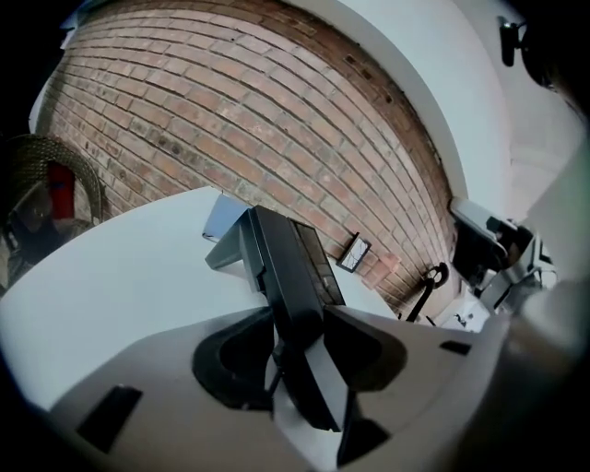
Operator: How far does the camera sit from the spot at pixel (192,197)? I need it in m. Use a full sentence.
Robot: From the viewpoint of this photo, the spot at pixel (192,197) is 0.245 meters away.
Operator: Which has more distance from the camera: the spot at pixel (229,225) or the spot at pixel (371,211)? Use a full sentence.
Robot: Depth comparison of the spot at pixel (371,211) and the spot at pixel (229,225): the farther is the spot at pixel (371,211).
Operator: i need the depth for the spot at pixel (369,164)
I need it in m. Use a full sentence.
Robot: The spot at pixel (369,164) sits 0.420 meters from the camera.
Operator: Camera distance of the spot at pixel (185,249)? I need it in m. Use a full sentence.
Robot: The spot at pixel (185,249) appears at a camera distance of 0.141 meters.
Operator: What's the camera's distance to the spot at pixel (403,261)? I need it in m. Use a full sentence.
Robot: From the viewpoint of this photo, the spot at pixel (403,261) is 0.658 meters away.
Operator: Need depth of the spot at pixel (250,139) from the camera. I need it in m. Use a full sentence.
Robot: The spot at pixel (250,139) lies at roughly 0.337 meters from the camera.
